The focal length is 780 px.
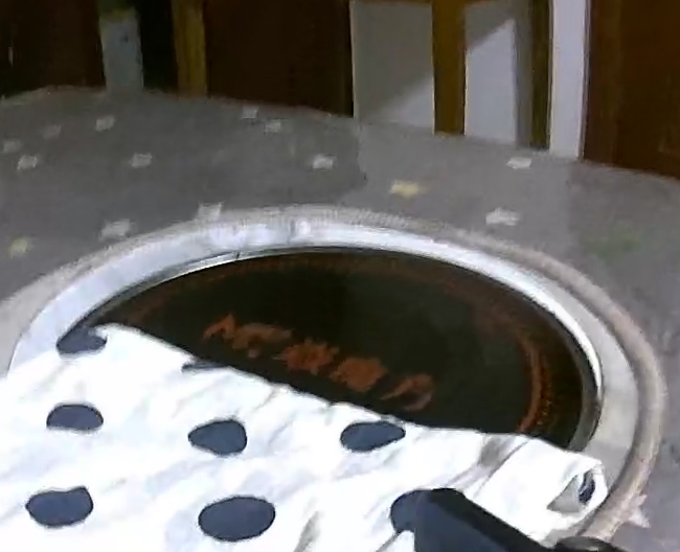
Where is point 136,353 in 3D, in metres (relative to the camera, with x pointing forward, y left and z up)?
(0.293, 0.079, -0.030)

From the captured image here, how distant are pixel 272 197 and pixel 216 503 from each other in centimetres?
31.4

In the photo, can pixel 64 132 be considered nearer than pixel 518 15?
Yes

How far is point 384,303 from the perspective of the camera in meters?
0.38

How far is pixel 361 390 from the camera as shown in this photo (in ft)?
1.03

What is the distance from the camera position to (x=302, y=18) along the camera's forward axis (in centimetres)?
258.0

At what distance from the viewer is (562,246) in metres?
0.43

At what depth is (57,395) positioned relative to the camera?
25.8cm

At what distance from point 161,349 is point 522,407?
14.6cm

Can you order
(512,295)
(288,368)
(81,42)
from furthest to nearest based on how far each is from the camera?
(81,42) → (512,295) → (288,368)

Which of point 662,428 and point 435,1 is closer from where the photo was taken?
point 662,428

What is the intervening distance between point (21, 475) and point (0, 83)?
12.851 ft

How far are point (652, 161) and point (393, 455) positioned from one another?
2.32 meters

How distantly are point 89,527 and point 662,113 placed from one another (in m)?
2.36

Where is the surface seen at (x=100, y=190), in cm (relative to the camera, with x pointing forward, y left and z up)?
(52.2, 16.5, 6.1)

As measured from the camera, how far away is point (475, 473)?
22.0 cm

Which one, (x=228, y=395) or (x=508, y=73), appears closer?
(x=228, y=395)

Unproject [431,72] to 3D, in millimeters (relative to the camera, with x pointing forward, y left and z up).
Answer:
(2409, -308, 640)

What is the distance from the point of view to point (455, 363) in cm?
33.1

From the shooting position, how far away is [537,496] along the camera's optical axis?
206 mm

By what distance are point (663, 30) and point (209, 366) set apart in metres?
2.24

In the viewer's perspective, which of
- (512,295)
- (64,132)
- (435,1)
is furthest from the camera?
(435,1)

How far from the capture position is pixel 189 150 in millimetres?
605
